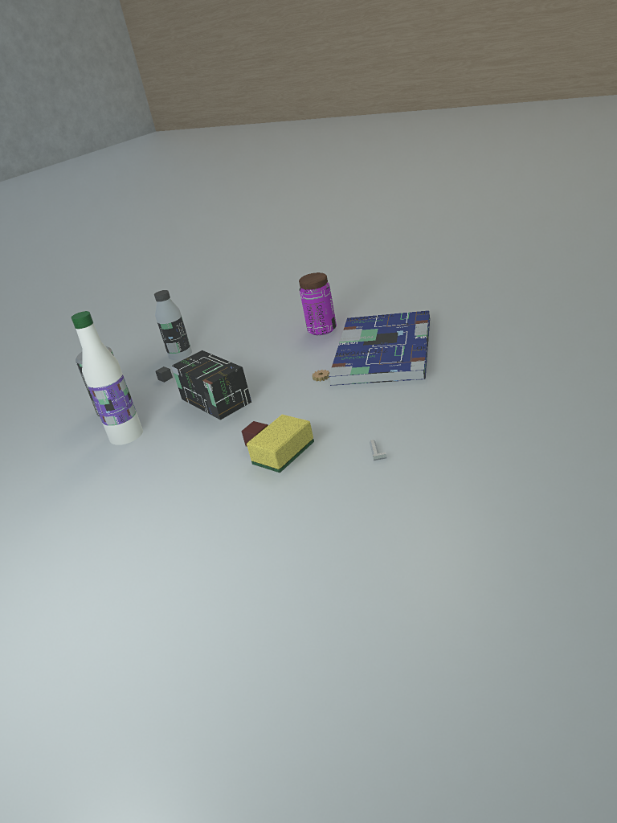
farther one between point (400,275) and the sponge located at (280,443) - point (400,275)
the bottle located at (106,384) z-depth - 43.4 inches
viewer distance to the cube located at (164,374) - 52.5 inches
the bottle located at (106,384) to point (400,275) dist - 31.4 inches
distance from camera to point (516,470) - 35.8 inches
